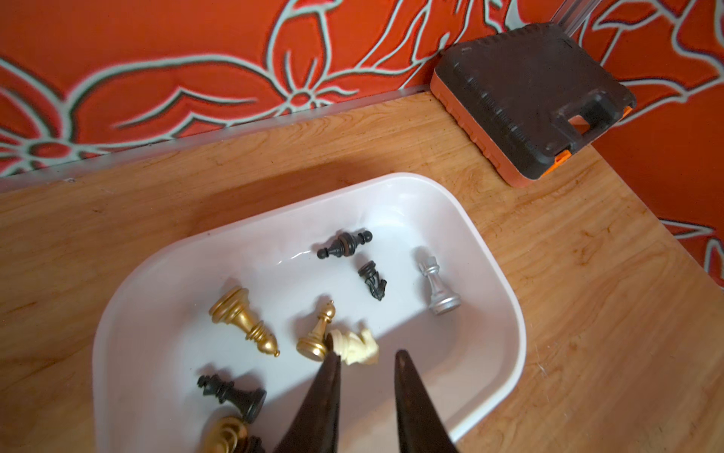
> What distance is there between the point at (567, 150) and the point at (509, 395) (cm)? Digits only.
26.0
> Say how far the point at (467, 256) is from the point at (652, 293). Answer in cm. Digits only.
28.1
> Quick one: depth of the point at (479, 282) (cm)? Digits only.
20.8
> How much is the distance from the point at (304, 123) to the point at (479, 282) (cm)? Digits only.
24.2
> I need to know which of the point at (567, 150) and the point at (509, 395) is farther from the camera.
point at (567, 150)
